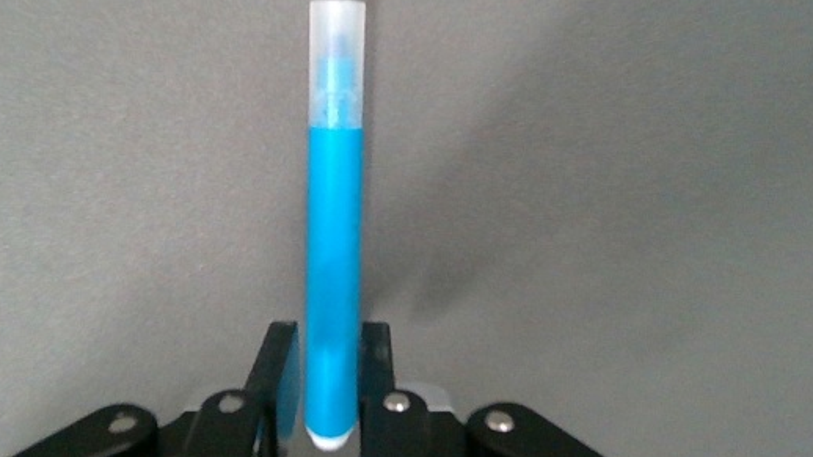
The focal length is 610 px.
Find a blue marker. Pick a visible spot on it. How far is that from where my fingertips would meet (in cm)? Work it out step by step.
Where the fingertips would meet: pixel (315, 374), depth ≈ 16.4 cm
Blue marker: pixel (328, 410), depth ≈ 16.5 cm
Ahead = object depth - fingertip depth = 16.5 - 16.4 = 0.1 cm
Right of the fingertips ≈ 0.3 cm
Down from the fingertips ≈ 1.0 cm
Distance = √(ahead² + right² + down²) = √(0.1² + 0.3² + 1.0²) = 1.0 cm
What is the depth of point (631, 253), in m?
0.187
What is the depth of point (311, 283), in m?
0.166
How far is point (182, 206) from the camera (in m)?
0.178
